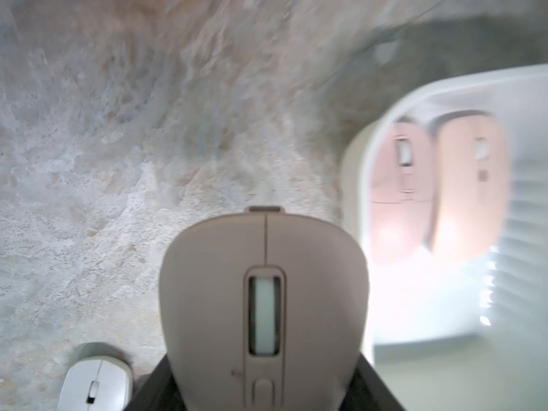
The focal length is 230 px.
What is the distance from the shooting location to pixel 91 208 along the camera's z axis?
18.2cm

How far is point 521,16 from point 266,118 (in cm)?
20.5

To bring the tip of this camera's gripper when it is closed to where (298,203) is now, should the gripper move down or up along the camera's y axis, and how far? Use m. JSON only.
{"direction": "up", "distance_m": 0.053}

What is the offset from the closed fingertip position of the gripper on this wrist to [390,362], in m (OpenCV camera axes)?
(0.123, 0.098, 0.144)

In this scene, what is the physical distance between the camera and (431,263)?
21.9 cm

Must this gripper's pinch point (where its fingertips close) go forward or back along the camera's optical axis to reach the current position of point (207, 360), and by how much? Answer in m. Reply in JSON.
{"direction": "back", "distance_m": 0.034}

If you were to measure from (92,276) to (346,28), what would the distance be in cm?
28.1

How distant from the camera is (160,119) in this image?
0.175 m

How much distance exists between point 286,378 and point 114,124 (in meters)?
0.197

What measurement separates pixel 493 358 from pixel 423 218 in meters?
0.181

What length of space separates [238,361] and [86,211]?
0.636ft

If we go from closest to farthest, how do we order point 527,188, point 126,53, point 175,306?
point 175,306 → point 126,53 → point 527,188

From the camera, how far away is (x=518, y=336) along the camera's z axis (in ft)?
0.799

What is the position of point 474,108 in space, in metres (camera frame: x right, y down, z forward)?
(0.160, -0.073, 0.194)

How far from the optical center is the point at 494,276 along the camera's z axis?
0.747 ft

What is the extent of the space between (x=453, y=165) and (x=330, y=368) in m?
0.186

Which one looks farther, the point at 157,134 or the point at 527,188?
the point at 527,188

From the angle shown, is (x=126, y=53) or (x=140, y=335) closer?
(x=126, y=53)

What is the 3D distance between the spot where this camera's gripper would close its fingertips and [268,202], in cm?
11.5

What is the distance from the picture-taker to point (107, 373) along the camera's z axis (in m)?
0.195

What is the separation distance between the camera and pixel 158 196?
186mm

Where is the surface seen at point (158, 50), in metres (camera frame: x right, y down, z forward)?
(-0.085, -0.107, 0.166)

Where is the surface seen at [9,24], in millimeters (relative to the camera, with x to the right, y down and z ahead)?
(-186, -120, 154)

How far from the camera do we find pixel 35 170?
0.567 feet

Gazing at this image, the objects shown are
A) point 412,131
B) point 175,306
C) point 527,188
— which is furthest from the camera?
point 527,188

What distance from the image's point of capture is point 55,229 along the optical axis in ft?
0.599

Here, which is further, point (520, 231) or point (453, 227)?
point (520, 231)
